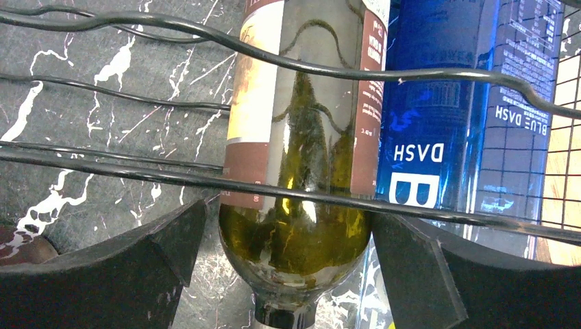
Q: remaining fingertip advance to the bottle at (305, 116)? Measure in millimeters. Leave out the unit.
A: 8
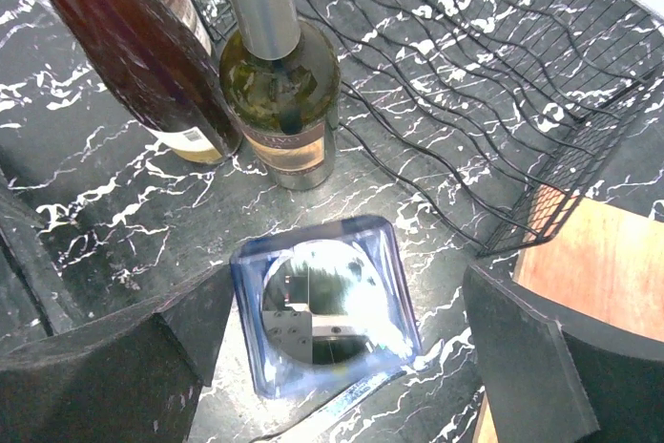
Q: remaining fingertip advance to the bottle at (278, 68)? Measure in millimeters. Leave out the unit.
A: 118
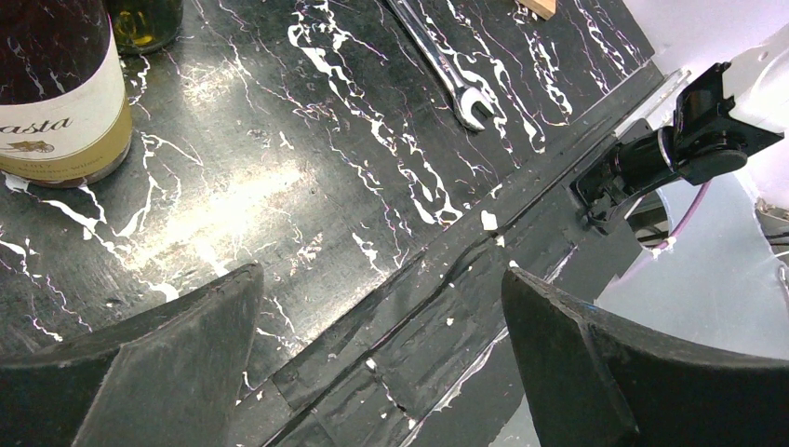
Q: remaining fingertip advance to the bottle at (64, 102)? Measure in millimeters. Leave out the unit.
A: 62
